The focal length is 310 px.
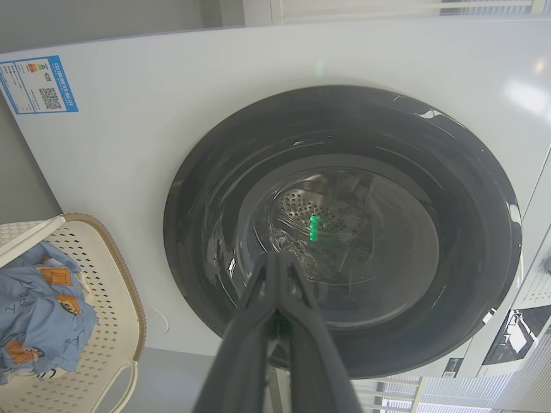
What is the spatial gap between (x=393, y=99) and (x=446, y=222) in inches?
7.07

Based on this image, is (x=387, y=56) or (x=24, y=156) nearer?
(x=387, y=56)

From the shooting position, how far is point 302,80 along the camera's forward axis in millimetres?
328

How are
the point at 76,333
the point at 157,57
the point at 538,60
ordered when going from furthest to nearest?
the point at 76,333
the point at 157,57
the point at 538,60

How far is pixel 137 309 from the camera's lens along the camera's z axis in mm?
516

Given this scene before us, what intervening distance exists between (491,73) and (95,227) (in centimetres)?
50.0

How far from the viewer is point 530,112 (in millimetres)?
302

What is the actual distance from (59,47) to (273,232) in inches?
14.32

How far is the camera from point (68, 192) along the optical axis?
0.47 m

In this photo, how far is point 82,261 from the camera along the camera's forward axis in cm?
47.1

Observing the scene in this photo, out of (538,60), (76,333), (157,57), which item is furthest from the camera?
(76,333)

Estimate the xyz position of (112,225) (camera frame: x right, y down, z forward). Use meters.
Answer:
(-0.253, 0.029, 0.493)

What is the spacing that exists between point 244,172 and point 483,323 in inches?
15.01

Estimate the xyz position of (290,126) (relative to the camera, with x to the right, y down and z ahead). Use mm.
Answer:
(17, -85, 331)

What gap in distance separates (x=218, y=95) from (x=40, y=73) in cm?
22.6

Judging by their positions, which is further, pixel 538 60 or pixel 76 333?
pixel 76 333

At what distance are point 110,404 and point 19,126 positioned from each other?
1.376 feet

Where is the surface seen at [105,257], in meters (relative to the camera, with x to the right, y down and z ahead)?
(-0.251, 0.076, 0.469)

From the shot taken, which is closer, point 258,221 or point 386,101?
point 386,101

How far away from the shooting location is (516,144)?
0.32 m

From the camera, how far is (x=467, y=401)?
1863 mm

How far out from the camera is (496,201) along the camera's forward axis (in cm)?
33.2

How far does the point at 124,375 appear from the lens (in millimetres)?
489
